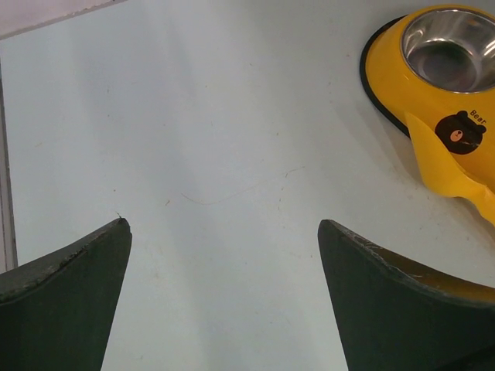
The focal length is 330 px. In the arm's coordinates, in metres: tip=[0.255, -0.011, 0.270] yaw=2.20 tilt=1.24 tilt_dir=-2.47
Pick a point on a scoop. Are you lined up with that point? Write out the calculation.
Scoop: pixel (445, 178)
Where the gripper would land, going straight down: (247, 278)
Offset right in the picture ≈ 0.228 m
Offset up in the picture ≈ 0.102 m
Picture right, in the arm's axes = (cos(yaw), sin(yaw)) = (cos(2.20), sin(2.20)) = (-0.589, 0.808)
Picture up, in the arm's axes = (-sin(yaw), cos(yaw)) = (-0.808, -0.589)
Move = offset right * picture right + offset up * picture up = 0.228 * (-0.589, 0.808) + 0.102 * (-0.808, -0.589) = (-0.217, 0.124) m
Goal = tip + move = (0.255, -0.011) + (-0.217, 0.124) = (0.038, 0.113) m
Distance to move = sqrt((-0.217)^2 + 0.124^2) = 0.250 m
Lined up (within 0.02 m)? 0.250 >= 0.02, so no
